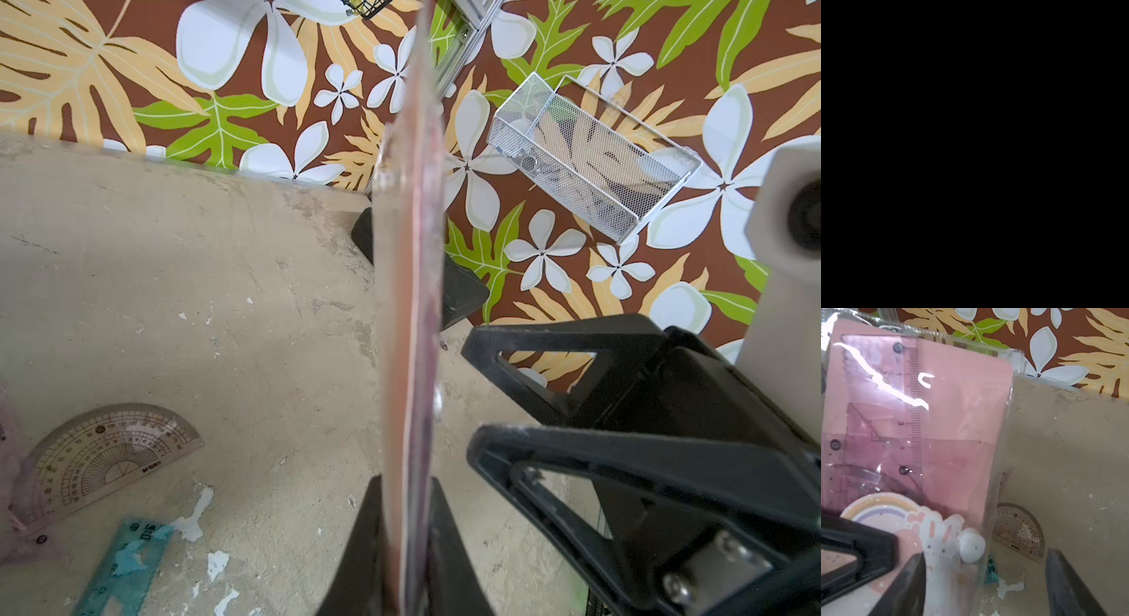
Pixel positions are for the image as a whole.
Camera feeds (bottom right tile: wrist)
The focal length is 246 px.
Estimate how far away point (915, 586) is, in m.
0.078
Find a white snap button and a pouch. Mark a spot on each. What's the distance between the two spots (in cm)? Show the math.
White snap button: pixel (971, 546), depth ≈ 10.5 cm
Pouch: pixel (960, 406), depth ≈ 10.9 cm
Offset in the image plane ≈ 5.6 cm
Depth offset = 10.9 - 10.5 = 0.4 cm
Total distance = sqrt(offset in the image plane^2 + depth offset^2) = sqrt(5.6^2 + 0.4^2) = 5.6 cm
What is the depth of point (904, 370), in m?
0.104
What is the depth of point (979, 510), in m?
0.111
